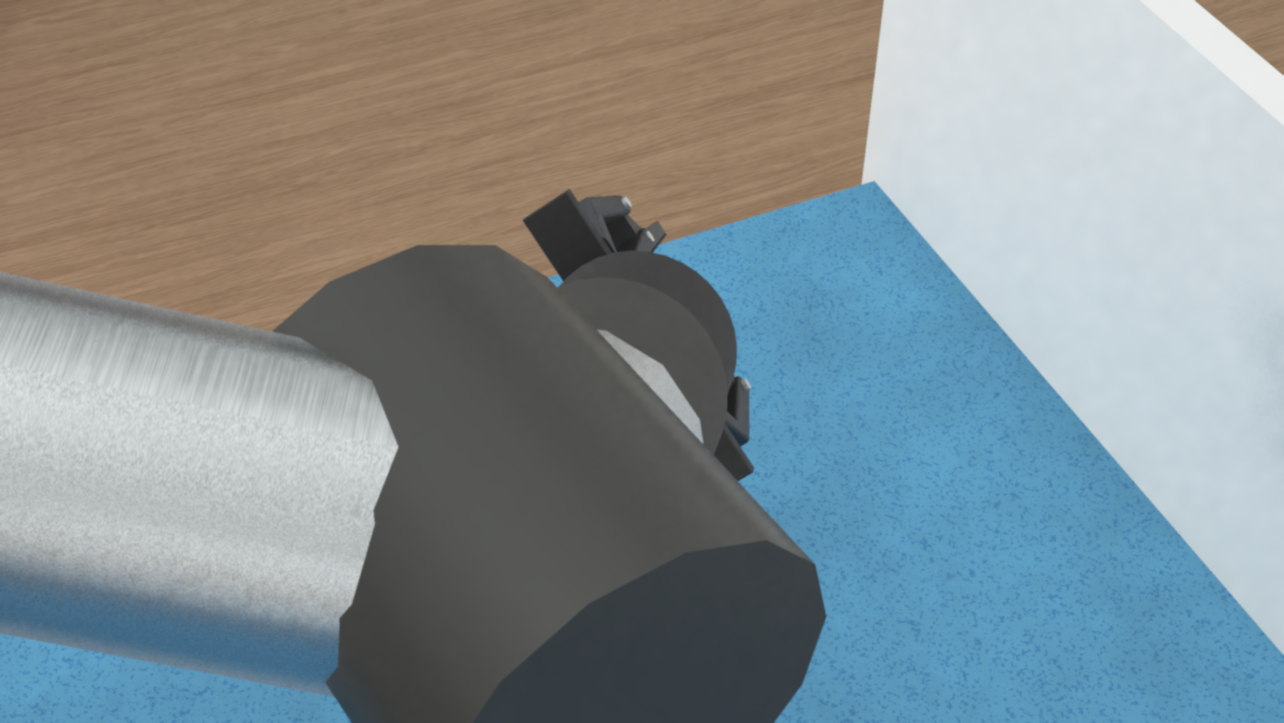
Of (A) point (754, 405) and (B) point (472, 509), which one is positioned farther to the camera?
(A) point (754, 405)

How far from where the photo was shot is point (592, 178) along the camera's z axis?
7.386ft

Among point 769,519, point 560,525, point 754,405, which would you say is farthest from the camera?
point 754,405

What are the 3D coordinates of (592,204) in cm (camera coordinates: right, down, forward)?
(-1.7, -5.4, 63.5)

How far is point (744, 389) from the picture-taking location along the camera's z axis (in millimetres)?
681

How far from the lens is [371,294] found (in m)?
0.42

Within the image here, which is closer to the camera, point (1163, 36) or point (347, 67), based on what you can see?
point (1163, 36)

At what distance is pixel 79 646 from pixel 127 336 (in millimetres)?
70

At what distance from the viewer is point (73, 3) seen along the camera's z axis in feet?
8.23

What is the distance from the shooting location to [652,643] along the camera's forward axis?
1.259 feet

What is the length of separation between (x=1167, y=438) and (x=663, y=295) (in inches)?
13.73

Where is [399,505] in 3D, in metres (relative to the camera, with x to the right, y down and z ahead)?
(-0.051, 0.030, 0.388)

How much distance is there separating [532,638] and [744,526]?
0.05 meters

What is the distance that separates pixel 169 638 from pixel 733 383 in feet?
1.05

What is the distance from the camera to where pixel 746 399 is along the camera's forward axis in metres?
0.68

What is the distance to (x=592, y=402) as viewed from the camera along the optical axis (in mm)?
405

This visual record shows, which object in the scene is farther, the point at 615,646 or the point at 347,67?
the point at 347,67

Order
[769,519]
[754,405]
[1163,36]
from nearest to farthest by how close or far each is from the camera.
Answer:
[769,519] < [1163,36] < [754,405]

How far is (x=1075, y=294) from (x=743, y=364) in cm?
16.3

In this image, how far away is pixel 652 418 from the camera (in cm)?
40.9

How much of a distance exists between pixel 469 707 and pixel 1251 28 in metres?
2.35

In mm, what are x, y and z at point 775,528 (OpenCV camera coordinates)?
(29, 37, 405)

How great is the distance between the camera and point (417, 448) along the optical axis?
0.39 meters
